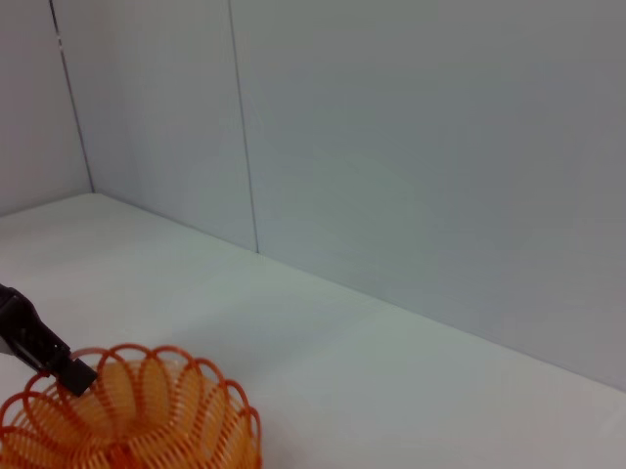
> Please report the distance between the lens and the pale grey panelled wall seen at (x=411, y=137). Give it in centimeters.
44.0cm
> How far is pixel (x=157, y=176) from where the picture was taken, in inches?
28.3in
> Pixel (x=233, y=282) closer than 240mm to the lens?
no
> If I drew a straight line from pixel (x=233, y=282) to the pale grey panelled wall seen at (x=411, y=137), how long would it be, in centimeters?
23.9cm
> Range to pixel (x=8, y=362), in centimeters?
47.8cm
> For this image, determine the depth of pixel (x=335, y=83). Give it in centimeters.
47.1cm
